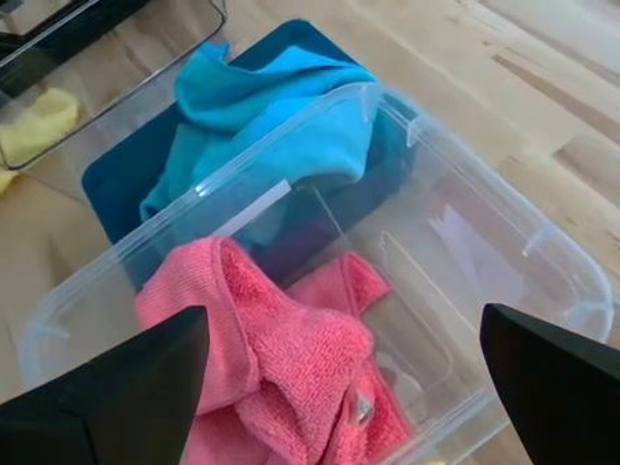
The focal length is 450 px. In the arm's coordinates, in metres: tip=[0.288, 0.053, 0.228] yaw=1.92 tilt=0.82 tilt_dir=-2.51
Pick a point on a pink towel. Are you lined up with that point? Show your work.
Pink towel: at (298, 424)
Where the gripper would land if lowered vertically: (417, 407)
Offset right in the picture ≈ -0.057 m
Offset up in the picture ≈ -0.016 m
Picture right, in the arm's axes = (cos(yaw), sin(yaw)) = (cos(1.92), sin(1.92)) = (-0.342, 0.940)
Picture up, in the arm's axes = (-sin(yaw), cos(yaw)) = (-0.940, -0.342)
Move = offset right * picture right + offset up * picture up = -0.057 * (-0.342, 0.940) + (-0.016) * (-0.940, -0.342) = (0.035, -0.048) m
New position = tip + move = (0.288, 0.053) + (0.035, -0.048) = (0.323, 0.005) m
Length of the move = sqrt(0.035^2 + (-0.048)^2) = 0.059 m
Lined up (within 0.02 m)? 0.059 >= 0.02, so no
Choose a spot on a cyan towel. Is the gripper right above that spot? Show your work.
Cyan towel: at (237, 102)
Where the gripper would land if lowered vertically: (417, 407)
Offset right in the picture ≈ -0.101 m
Offset up in the picture ≈ 0.204 m
Picture right, in the arm's axes = (cos(yaw), sin(yaw)) = (cos(1.92), sin(1.92)) = (-0.342, 0.940)
Picture up, in the arm's axes = (-sin(yaw), cos(yaw)) = (-0.940, -0.342)
Move = offset right * picture right + offset up * picture up = -0.101 * (-0.342, 0.940) + 0.204 * (-0.940, -0.342) = (-0.157, -0.165) m
New position = tip + move = (0.288, 0.053) + (-0.157, -0.165) = (0.131, -0.112) m
Length of the move = sqrt((-0.157)^2 + (-0.165)^2) = 0.228 m
Lined up (within 0.02 m)? 0.228 >= 0.02, so no
